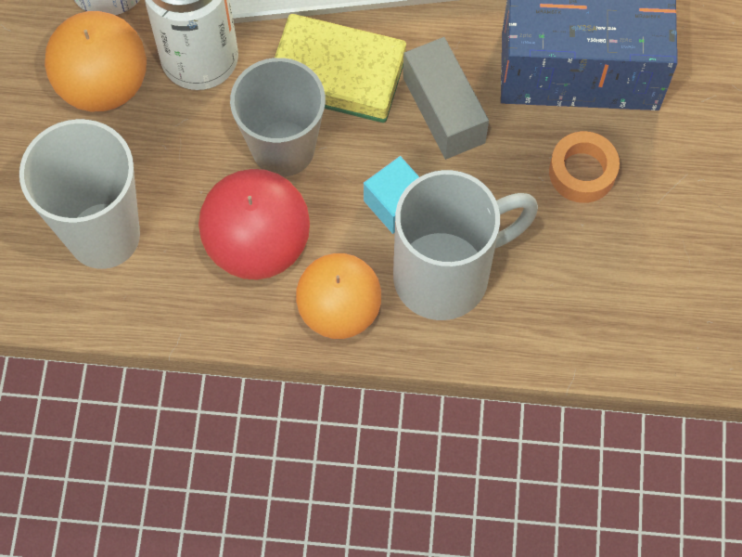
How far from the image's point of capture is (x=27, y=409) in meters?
1.938

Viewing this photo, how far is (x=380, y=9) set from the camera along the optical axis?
1.189 meters

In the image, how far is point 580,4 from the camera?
3.623ft

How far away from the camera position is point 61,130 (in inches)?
40.52

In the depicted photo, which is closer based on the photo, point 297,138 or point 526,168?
point 297,138

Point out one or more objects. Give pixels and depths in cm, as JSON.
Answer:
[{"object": "cup", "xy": [83, 187], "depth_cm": 109.7}]

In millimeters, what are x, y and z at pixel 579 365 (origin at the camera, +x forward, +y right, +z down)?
(1083, 150, 62)

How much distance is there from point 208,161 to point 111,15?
0.129 metres

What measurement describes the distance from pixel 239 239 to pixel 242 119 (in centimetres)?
10.2

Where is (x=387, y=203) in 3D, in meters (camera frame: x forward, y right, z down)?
(1.090, 0.012, -0.054)

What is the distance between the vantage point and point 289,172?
1.128m

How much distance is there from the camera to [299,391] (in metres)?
1.947

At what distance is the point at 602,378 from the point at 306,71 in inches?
12.01

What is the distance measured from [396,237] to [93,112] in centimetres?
28.5

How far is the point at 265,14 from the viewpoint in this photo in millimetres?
1175

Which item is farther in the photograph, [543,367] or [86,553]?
[86,553]

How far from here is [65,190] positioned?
1085 millimetres

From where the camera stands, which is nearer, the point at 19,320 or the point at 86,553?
the point at 19,320
